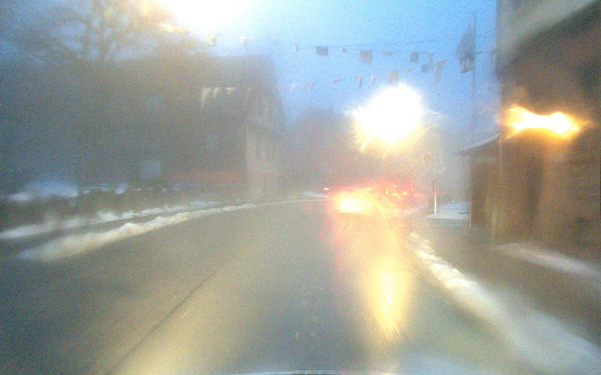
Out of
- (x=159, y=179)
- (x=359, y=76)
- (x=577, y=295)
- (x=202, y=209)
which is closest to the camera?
(x=577, y=295)

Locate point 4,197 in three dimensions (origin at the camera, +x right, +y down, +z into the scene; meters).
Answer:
(-7.00, 0.29, 11.74)

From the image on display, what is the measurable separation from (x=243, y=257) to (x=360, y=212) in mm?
12576

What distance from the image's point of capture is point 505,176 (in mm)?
14533

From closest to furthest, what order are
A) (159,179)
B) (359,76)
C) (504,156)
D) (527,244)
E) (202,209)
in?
1. (527,244)
2. (504,156)
3. (359,76)
4. (202,209)
5. (159,179)

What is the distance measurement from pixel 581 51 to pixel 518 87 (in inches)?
133

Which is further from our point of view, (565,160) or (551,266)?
(565,160)

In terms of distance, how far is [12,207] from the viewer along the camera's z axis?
11.7m

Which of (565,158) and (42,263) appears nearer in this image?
(42,263)

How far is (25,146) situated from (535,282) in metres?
15.6

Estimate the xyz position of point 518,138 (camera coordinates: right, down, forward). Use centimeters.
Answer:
(579, -119, 1371)

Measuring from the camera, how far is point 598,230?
9.62m

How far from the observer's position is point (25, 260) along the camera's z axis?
8.82 metres

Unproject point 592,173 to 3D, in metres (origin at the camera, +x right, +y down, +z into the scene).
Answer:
(5.64, -0.21, 9.93)

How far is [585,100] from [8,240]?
13.0m

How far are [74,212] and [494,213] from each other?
13.2 metres

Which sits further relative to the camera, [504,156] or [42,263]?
[504,156]

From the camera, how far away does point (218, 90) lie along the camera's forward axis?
2005 centimetres

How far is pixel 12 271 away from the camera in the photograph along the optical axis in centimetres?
818

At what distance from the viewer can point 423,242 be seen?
12.7m

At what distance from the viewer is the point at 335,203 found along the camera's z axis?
73.3ft

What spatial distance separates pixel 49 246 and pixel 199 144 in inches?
944

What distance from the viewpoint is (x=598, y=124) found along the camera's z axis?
9.71 meters
